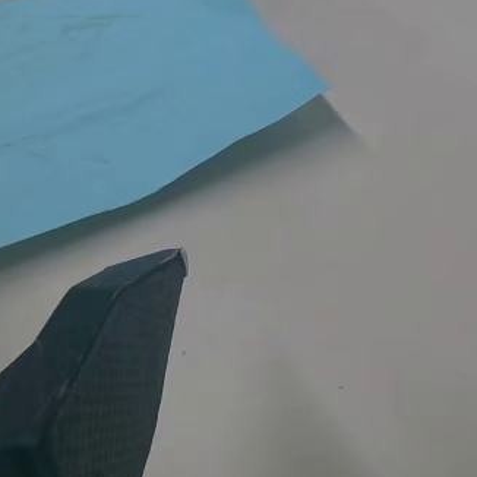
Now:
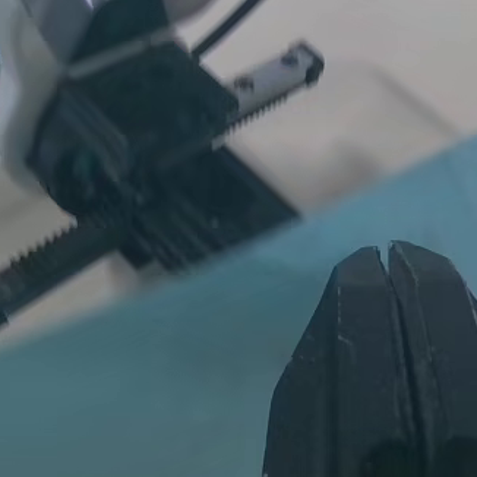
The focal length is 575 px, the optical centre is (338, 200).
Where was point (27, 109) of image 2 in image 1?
out of view
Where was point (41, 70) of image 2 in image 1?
out of view
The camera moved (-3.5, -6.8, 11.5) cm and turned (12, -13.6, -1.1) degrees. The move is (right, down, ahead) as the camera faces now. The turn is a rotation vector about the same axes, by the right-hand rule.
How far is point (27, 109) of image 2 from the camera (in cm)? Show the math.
In image 1: out of view, so can't triangulate
Depth by eye ≈ 13.6 cm
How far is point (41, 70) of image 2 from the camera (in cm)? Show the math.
In image 1: out of view, so can't triangulate
Depth by eye ≈ 12.8 cm
